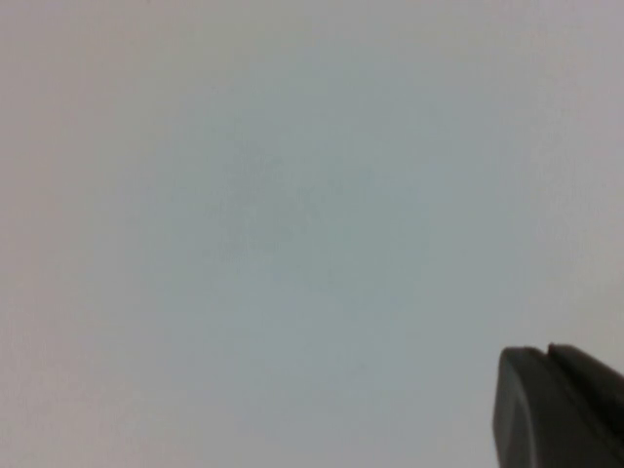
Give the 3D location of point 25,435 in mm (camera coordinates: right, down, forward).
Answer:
(-180, 123, 375)

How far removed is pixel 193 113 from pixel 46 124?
86mm

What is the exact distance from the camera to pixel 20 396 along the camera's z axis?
372mm

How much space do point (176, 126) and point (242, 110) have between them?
40 millimetres

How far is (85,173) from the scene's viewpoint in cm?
35.5

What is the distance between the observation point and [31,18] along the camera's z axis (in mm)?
344

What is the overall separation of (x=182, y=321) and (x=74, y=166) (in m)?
0.113

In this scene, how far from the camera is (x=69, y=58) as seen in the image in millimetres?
347

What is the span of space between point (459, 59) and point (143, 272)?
8.94 inches

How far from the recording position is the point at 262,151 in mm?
353

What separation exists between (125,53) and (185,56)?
3.5cm

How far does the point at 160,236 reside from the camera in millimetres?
360

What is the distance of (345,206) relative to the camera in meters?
0.358

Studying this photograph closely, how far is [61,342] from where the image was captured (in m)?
0.368

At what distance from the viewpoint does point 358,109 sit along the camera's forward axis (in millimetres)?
351

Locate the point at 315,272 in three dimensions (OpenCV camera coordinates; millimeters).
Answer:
(1, 20, 363)

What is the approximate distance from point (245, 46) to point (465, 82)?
13.1 centimetres

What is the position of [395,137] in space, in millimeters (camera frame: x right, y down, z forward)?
(49, -61, 353)
